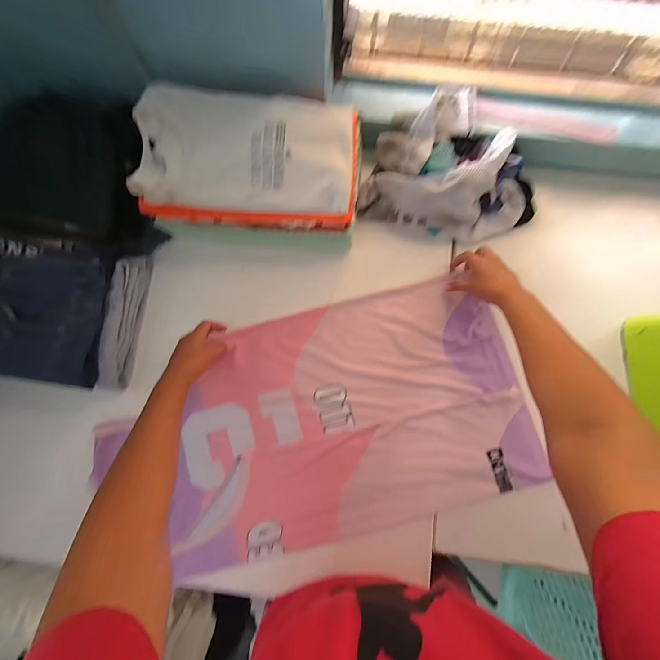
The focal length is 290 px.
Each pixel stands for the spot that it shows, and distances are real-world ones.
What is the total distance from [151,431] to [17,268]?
1.107 feet

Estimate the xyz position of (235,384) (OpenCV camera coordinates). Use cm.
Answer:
(-16.2, 9.4, 50.5)

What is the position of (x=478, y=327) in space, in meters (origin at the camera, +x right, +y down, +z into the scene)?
(0.258, -0.004, 0.511)

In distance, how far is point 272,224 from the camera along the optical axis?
0.489 meters

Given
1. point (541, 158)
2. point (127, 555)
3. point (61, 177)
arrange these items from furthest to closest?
point (541, 158)
point (61, 177)
point (127, 555)

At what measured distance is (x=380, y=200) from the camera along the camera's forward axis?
1.699ft

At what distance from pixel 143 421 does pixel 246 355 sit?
0.187 meters

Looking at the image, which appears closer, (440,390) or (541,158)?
(440,390)

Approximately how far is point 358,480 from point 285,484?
0.395 feet

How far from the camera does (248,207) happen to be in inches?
18.48

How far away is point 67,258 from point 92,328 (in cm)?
11.3

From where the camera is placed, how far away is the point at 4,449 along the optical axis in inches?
20.32

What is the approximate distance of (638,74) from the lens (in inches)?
20.01

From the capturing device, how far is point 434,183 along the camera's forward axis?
1.568 ft

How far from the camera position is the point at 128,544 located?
277 millimetres

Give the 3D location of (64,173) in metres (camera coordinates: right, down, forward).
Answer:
(-0.395, -0.233, 0.437)

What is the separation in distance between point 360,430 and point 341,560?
7.84 inches

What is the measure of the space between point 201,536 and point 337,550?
0.735 feet

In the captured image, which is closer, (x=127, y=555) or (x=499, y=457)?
(x=127, y=555)

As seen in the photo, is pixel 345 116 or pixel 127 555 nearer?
pixel 127 555

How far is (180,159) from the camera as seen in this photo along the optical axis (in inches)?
17.33

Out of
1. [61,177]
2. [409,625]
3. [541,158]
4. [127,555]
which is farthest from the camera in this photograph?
[541,158]

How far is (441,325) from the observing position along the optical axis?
1.673 feet
